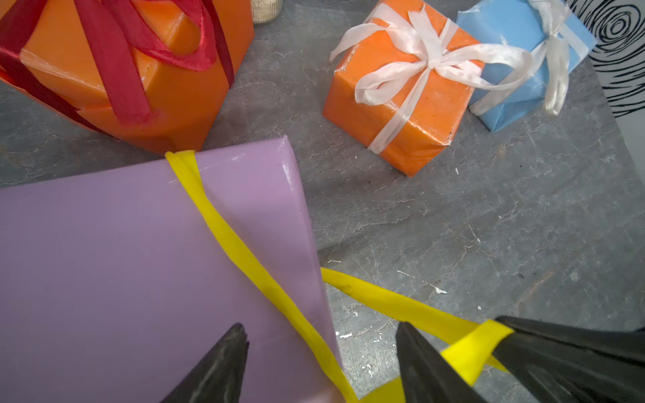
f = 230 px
Input: Quick one, camera's view: which side of the yellow ribbon @ [473, 339] is closer to the gripper, left or right?
a) right b) left
Output: b
Input: If horizontal pixel positions are counted from the image's left edge, is the white bow @ [415, 39]'s value larger or smaller than the gripper's?
a) smaller b) larger
Output: b
Input: Going by the picture, should the smaller orange cube @ [426, 135] be shifted left or right to make it more off-centre?
a) left b) right
Output: b
Input: A helper must lay a rope straight from the camera to one object. Which requires the longest rope, the yellow ribbon @ [473, 339] or the smaller orange cube @ [426, 135]?
a) the yellow ribbon b) the smaller orange cube
Output: b
Input: If the yellow ribbon @ [473, 339] were reflected across the gripper in the camera view, which side of the gripper would it end up on, left or right?
a) right b) left
Output: b
